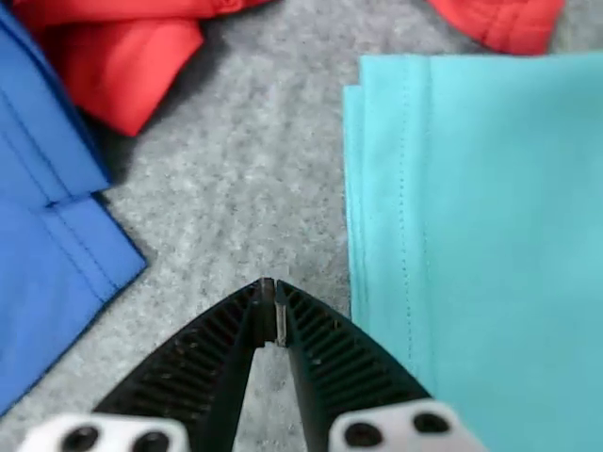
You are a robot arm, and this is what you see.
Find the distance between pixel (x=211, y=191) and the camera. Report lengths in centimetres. The depth is 13.8 cm.
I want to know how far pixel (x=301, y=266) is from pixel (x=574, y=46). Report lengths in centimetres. I'd say 10.5 cm.
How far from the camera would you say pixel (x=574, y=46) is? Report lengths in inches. Somewhere near 5.0 in.
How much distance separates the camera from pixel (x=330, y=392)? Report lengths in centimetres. About 8.5 cm from the camera.
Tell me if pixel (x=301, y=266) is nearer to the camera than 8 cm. nope
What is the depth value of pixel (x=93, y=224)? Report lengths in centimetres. Around 13.7 cm.
